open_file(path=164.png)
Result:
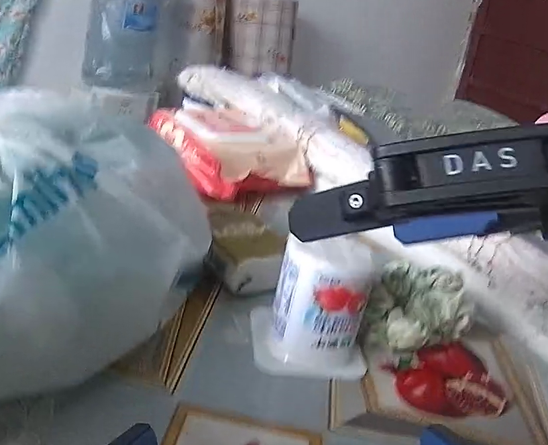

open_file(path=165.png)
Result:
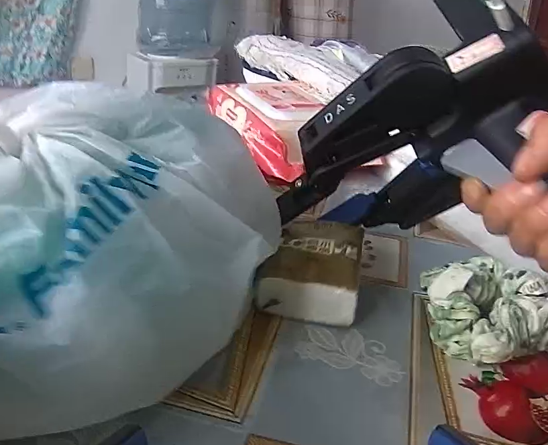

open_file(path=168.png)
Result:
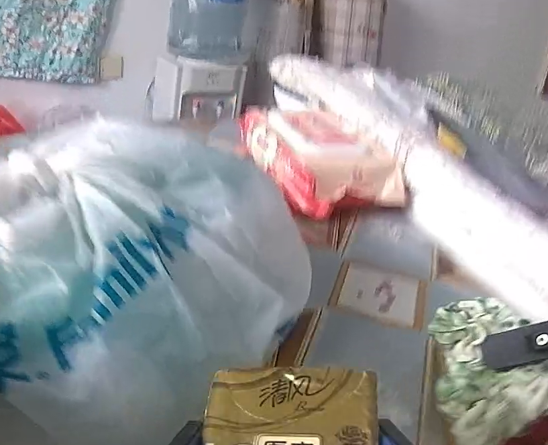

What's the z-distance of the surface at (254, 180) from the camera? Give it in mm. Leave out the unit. 289
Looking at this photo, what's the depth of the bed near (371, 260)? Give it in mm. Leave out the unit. 412
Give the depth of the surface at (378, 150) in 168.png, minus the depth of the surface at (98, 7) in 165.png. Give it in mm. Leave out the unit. -1098
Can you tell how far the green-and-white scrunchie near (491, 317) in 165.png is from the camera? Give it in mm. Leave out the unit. 266
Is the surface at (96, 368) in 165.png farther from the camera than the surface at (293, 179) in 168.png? Nope
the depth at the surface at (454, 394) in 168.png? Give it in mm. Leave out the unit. 246
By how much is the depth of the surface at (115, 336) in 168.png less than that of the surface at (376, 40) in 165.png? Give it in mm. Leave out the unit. 1877
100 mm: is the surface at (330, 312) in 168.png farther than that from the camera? Yep
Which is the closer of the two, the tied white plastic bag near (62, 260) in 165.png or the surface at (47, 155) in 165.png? tied white plastic bag near (62, 260) in 165.png
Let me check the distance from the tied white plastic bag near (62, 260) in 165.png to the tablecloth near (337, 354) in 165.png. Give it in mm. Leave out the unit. 151
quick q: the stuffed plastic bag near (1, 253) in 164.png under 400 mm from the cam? Yep
